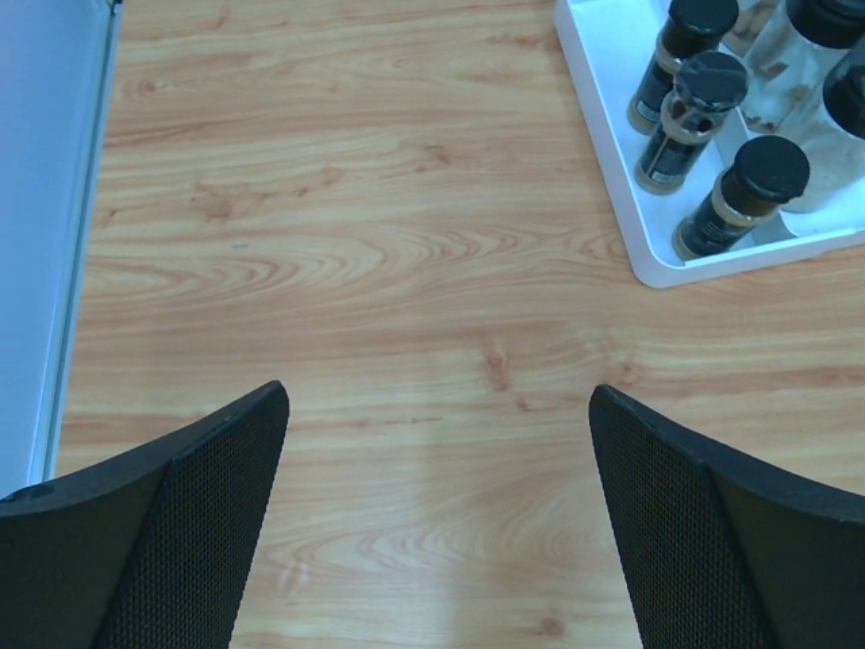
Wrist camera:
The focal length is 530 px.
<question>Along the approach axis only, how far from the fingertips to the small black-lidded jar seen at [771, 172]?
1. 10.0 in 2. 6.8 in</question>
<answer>2. 6.8 in</answer>
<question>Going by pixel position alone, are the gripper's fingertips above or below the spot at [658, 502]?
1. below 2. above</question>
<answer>2. above</answer>
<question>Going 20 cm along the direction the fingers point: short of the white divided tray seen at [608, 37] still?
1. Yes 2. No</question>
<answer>1. Yes</answer>
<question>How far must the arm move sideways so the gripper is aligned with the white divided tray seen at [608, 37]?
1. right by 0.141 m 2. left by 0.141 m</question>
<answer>1. right by 0.141 m</answer>
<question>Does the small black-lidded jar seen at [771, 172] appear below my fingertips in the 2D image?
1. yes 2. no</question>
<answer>2. no</answer>
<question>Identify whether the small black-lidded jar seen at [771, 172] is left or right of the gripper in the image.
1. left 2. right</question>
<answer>2. right</answer>
